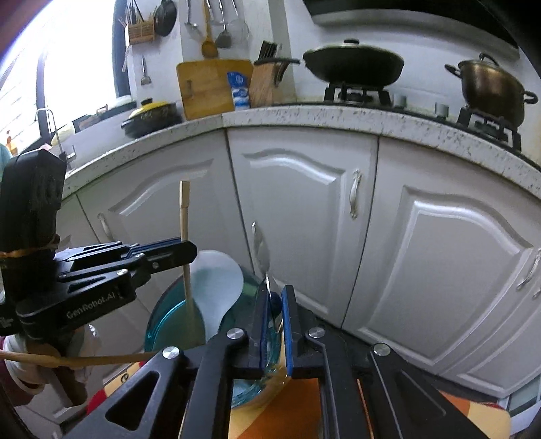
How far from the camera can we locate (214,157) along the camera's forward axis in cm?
58.5

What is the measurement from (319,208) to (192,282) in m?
0.387

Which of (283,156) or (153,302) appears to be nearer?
(283,156)

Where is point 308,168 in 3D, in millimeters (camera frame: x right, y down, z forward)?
(84, -164, 458)

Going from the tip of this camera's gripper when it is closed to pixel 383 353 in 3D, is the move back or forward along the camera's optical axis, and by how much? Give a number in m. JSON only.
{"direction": "back", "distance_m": 0.067}

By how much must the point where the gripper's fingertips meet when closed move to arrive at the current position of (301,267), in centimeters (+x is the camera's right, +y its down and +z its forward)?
(9.4, 5.4, 55.0)

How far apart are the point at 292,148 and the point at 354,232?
0.242m

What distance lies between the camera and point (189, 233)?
0.623 metres

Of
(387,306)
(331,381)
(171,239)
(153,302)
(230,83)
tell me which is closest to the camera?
(331,381)

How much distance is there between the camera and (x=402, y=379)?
0.050 m

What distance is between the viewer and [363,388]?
0.194 ft

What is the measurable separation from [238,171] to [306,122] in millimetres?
324

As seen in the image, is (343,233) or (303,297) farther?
(303,297)

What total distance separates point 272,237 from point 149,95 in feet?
3.069

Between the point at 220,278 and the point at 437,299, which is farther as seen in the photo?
the point at 437,299

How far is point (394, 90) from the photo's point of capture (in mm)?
579

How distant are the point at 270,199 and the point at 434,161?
0.447 m

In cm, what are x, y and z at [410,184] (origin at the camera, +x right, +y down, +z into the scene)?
(25.2, -10.1, 31.1)

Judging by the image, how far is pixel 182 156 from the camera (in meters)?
0.504

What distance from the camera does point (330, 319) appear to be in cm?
72.9

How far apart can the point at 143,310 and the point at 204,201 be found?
0.416m

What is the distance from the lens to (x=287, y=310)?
9.9 cm

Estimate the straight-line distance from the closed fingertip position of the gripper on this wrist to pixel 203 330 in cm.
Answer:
10.0

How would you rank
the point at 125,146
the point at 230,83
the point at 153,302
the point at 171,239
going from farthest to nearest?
the point at 230,83 → the point at 153,302 → the point at 125,146 → the point at 171,239

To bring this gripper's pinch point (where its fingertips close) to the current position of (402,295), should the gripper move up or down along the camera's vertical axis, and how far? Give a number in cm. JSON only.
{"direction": "down", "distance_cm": 10.5}

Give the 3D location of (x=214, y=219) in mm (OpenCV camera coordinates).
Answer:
(-194, -67, 677)

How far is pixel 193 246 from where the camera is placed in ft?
0.528
